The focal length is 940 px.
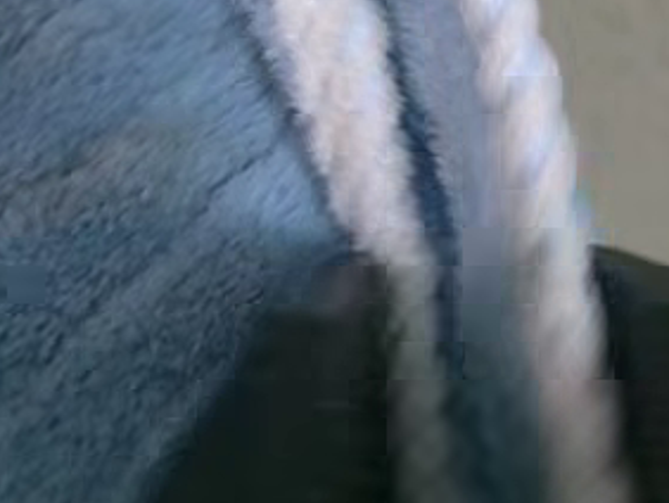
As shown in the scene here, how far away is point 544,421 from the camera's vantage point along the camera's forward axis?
0.07 m

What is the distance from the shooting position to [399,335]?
85 mm

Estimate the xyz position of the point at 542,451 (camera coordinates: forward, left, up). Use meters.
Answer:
(0.075, -0.017, -0.016)

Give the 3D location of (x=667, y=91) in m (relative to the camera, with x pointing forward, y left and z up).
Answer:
(0.215, -0.079, 0.038)

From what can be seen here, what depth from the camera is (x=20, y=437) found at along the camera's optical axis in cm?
9.0

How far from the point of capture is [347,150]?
0.10 meters

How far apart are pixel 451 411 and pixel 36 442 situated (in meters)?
0.04

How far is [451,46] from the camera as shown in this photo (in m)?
0.09

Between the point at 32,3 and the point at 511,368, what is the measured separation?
0.06 m

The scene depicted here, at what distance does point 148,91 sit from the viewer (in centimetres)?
9.9

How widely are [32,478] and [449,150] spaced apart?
49 mm

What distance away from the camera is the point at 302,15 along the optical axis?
0.10 meters

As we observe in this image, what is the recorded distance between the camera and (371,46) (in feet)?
0.31

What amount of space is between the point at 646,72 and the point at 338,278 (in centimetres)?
15.8

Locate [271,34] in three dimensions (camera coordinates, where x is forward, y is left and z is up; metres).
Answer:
(0.097, 0.006, 0.023)

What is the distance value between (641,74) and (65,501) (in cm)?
17.0

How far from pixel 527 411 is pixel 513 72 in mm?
31

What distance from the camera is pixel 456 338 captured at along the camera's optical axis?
87 millimetres
